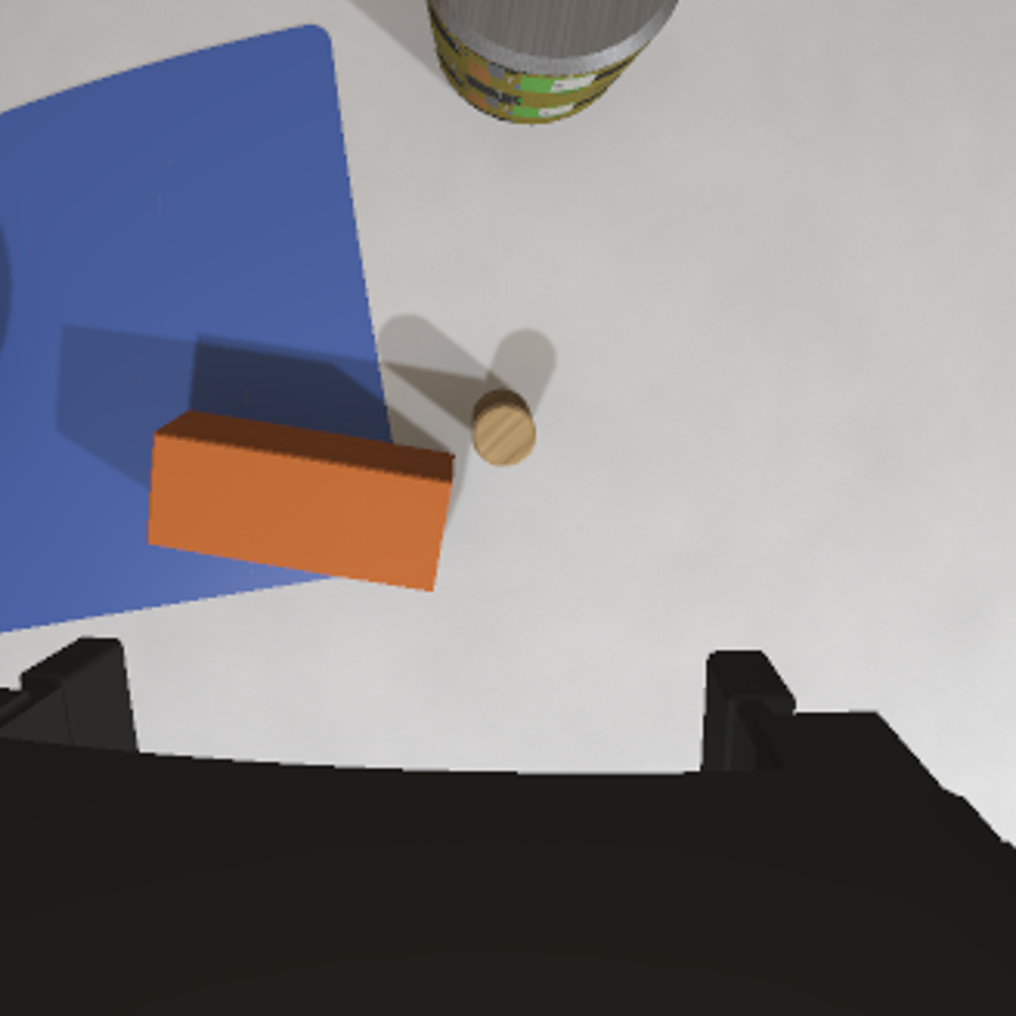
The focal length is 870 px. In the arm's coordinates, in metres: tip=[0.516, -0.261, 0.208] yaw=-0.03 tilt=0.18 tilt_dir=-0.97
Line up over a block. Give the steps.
Block: pixel (298, 500)
Where the gripper would land: (447, 404)
Error right in the image: about -0.054 m
Error up in the image: about -0.025 m
Image right, in the arm's axes = (cos(yaw), sin(yaw)) = (cos(-0.03), sin(-0.03)) = (1.000, -0.030)
Image up, in the arm's axes = (-sin(yaw), cos(yaw)) = (0.030, 1.000)
Move = error right * image right + error up * image up = -0.054 * (1.000, -0.030) + (-0.025) * (0.030, 1.000) = (-0.055, -0.023) m
New position = tip + move = (0.516, -0.261) + (-0.055, -0.023) = (0.461, -0.284) m
Length of the move = sqrt((-0.055)^2 + (-0.023)^2) = 0.060 m
Lined up before moving (within 0.02 m)? 0.060 >= 0.02, so no
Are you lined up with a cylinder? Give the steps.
Cylinder: pixel (503, 429)
Where the gripper would land: (447, 404)
Error right in the image: about 0.022 m
Error up in the image: about -0.002 m
Image right, in the arm's axes = (cos(yaw), sin(yaw)) = (cos(-0.03), sin(-0.03)) = (1.000, -0.030)
Image up, in the arm's axes = (-sin(yaw), cos(yaw)) = (0.030, 1.000)
Move = error right * image right + error up * image up = 0.022 * (1.000, -0.030) + (-0.002) * (0.030, 1.000) = (0.022, -0.003) m
New position = tip + move = (0.516, -0.261) + (0.022, -0.003) = (0.538, -0.264) m
Length of the move = sqrt(0.022^2 + (-0.003)^2) = 0.022 m
Lined up (within 0.02 m)? 0.022 >= 0.02, so no
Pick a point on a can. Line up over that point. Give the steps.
Can: pixel (540, 48)
Where the gripper would land: (447, 404)
Error right in the image: about 0.028 m
Error up in the image: about 0.120 m
Image right, in the arm's axes = (cos(yaw), sin(yaw)) = (cos(-0.03), sin(-0.03)) = (1.000, -0.030)
Image up, in the arm's axes = (-sin(yaw), cos(yaw)) = (0.030, 1.000)
Move = error right * image right + error up * image up = 0.028 * (1.000, -0.030) + 0.120 * (0.030, 1.000) = (0.032, 0.119) m
New position = tip + move = (0.516, -0.261) + (0.032, 0.119) = (0.548, -0.142) m
Length of the move = sqrt(0.032^2 + 0.119^2) = 0.123 m
Lined up before moving (within 0.02 m)? 0.123 >= 0.02, so no
